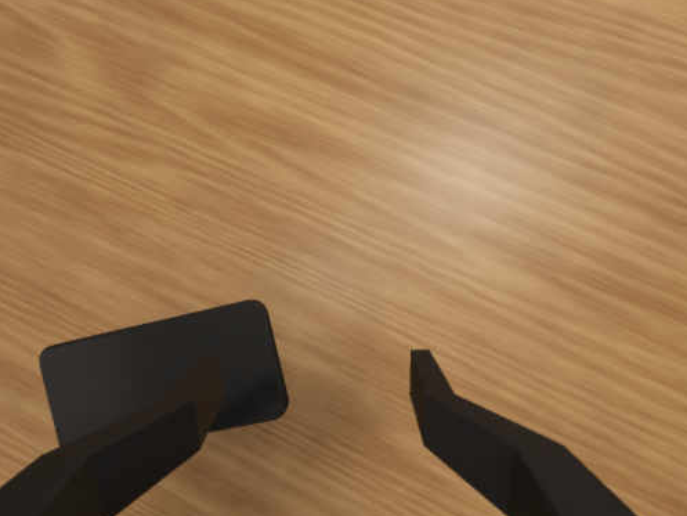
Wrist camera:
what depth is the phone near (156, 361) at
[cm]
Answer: 26.5 centimeters
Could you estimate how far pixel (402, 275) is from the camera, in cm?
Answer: 25.5 centimeters
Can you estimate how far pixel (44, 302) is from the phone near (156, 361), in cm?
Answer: 9.0 centimeters
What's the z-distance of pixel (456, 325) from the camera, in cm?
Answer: 25.3 centimeters
